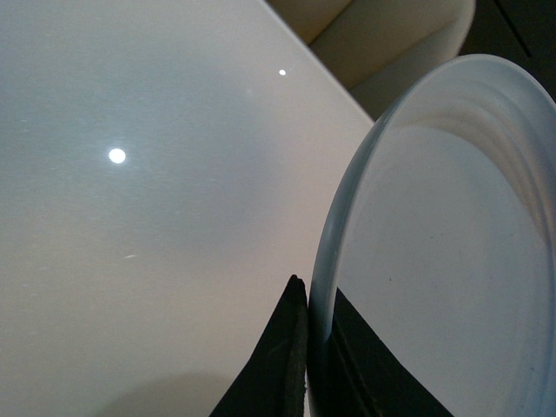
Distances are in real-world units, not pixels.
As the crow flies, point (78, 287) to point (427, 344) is 24.9 centimetres.
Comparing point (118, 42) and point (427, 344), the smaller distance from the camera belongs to point (427, 344).
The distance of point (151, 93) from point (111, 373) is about 26.8 centimetres.
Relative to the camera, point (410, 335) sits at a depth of 13.4 centimetres.
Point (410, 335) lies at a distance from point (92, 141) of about 30.2 centimetres.
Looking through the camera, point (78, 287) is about 26.5 centimetres away.
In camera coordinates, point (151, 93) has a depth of 36.2 centimetres.
